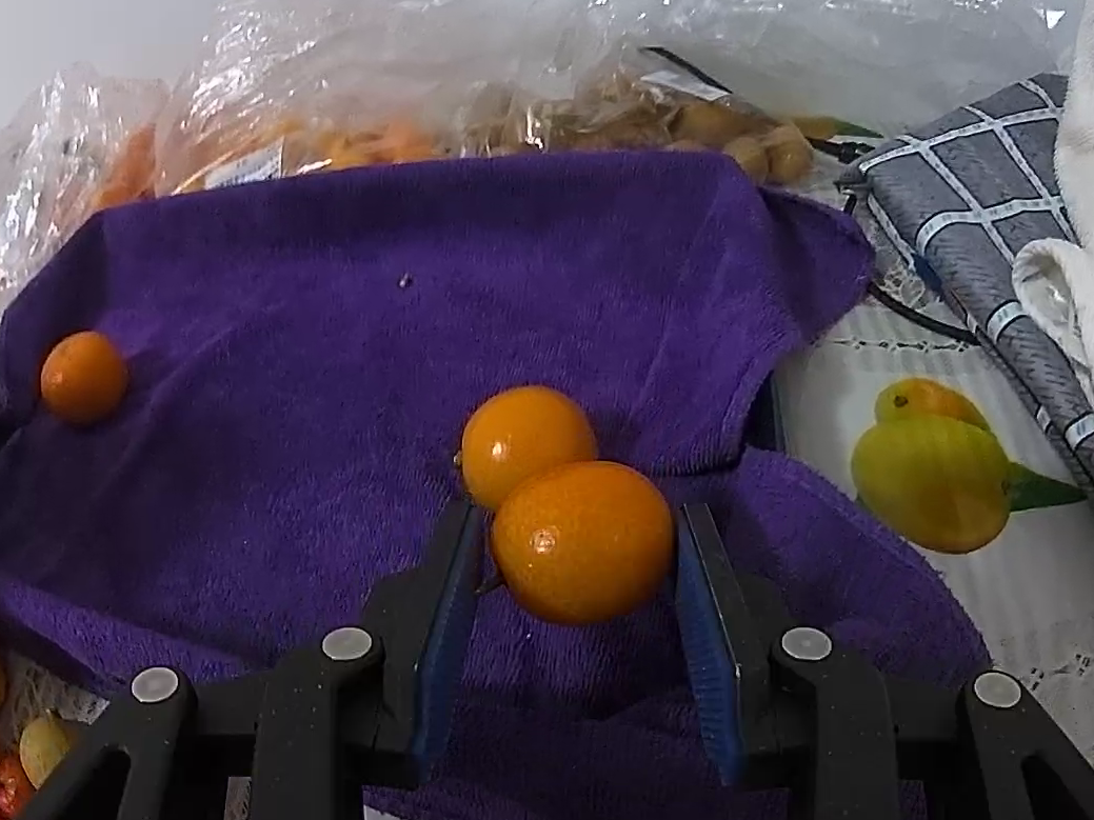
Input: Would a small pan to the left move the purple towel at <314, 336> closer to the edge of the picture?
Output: no
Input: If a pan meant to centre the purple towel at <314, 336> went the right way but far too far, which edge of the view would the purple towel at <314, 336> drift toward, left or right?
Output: right
